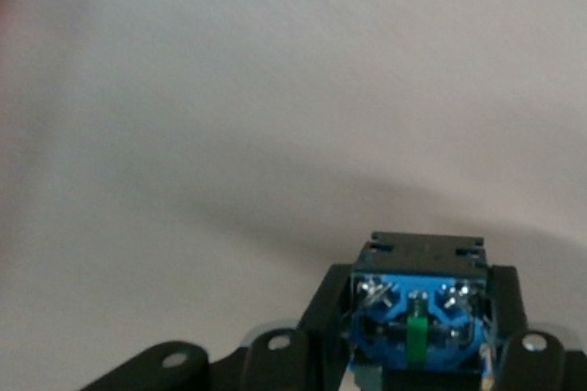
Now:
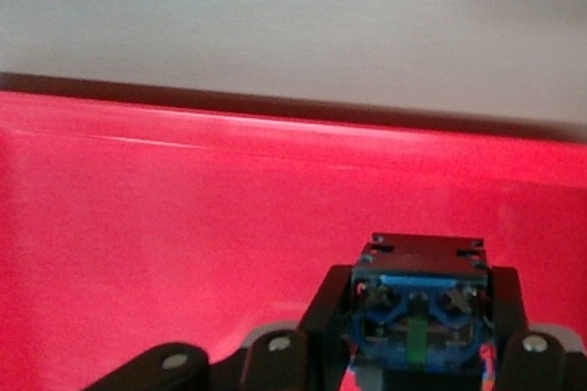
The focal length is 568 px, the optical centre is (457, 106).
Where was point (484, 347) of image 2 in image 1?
moved
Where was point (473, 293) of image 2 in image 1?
moved
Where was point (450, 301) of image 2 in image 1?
moved
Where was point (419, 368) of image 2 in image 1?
moved
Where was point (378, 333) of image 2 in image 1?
moved
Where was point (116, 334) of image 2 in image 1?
out of view
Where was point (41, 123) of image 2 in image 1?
out of view
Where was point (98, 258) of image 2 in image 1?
out of view
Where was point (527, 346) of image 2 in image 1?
on the gripper
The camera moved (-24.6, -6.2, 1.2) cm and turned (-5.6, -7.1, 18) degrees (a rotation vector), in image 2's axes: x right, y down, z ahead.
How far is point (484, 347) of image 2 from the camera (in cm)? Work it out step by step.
Match in image 1: it moved, so can't triangulate
Estimated depth ≈ 13.3 cm
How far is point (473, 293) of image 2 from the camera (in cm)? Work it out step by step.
Match in image 1: it moved, so can't triangulate
Estimated depth ≈ 13.5 cm
